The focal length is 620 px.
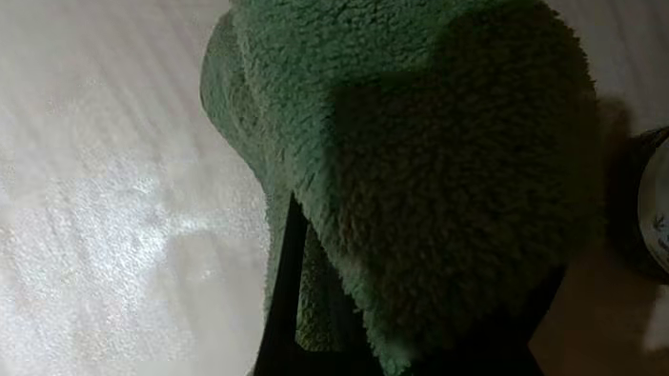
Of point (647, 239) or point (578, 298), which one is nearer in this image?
point (647, 239)

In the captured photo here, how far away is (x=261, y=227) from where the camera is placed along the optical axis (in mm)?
262

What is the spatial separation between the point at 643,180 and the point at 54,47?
0.243 meters

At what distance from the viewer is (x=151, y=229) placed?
0.856 ft

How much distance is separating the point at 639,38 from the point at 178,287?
0.743 ft

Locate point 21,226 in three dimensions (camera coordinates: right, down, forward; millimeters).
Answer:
(-135, 17, 259)

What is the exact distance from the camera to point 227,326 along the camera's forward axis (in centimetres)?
26.0

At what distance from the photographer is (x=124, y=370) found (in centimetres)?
25.8

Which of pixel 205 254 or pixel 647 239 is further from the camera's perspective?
pixel 205 254

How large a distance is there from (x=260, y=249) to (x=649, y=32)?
193 mm

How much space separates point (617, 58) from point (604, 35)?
11mm

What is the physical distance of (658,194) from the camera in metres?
0.206

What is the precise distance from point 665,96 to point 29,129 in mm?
274

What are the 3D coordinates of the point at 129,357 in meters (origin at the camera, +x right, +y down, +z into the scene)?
(-0.088, 0.072, 0.258)

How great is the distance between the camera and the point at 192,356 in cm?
25.9

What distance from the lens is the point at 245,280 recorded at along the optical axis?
10.27 inches

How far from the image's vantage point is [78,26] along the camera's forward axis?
0.865 feet

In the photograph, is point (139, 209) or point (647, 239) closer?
point (647, 239)

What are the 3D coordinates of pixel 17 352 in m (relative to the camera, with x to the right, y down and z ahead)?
(-0.136, 0.070, 0.256)

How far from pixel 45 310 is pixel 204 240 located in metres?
0.074

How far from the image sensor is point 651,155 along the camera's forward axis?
221 millimetres
